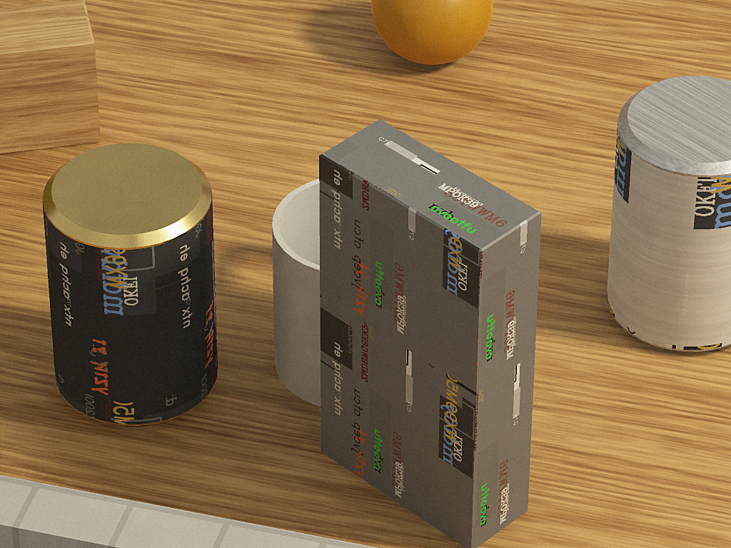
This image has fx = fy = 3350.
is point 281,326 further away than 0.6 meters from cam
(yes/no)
Yes.
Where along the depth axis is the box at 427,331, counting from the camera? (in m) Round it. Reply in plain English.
The box at 427,331 appears at a camera distance of 1.4 meters.
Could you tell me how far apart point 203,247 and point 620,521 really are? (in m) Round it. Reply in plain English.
Straight-line distance, point 203,247 to point 620,521: 0.2 meters.
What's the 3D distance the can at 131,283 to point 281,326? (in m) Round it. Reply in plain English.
Going straight from the can at 131,283 to point 281,326 covers 0.1 meters.
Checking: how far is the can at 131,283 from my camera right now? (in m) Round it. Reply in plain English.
The range from the camera to the can at 131,283 is 1.4 meters.
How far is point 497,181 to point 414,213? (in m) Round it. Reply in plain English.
In the real scene, point 497,181 and point 414,213 are separated by 0.3 meters, point to point.
